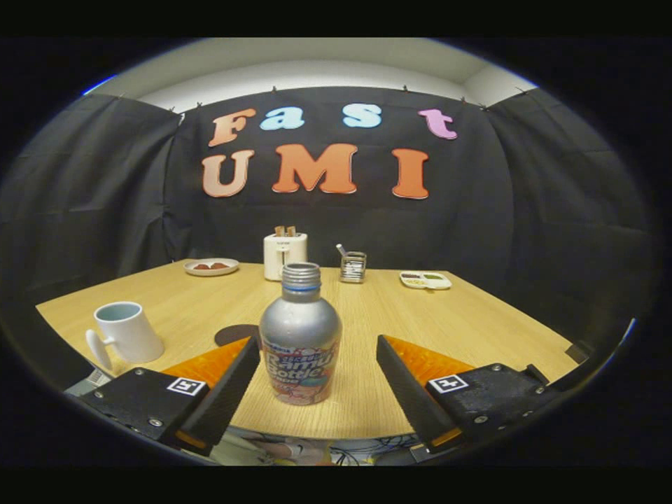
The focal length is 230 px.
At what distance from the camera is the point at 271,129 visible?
33.11 inches

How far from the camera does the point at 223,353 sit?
0.11m

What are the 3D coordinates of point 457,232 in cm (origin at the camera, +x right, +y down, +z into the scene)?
(51.9, -9.8, 85.5)

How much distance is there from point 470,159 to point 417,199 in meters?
0.36

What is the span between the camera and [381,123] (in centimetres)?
80.0

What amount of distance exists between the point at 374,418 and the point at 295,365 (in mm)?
110

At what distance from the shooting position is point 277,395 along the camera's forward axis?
17.1 cm

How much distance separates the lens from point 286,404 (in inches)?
6.66

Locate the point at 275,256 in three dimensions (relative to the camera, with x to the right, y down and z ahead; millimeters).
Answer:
(-184, 16, 671)

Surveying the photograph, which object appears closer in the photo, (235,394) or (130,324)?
(235,394)

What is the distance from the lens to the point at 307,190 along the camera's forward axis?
88.3 centimetres

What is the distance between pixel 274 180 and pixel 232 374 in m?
0.92

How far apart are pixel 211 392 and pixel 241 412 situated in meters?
0.13

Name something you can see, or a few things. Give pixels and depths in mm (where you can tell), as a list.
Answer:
- dark coaster (234,334): 309 mm
- wooden table (472,322)
- silver bottle (300,343): 147 mm
- white cup (126,334)

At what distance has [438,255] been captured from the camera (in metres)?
0.89

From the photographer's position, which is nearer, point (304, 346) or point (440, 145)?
point (304, 346)

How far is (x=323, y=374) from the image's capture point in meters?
0.17

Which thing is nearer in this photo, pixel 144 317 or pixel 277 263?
pixel 144 317
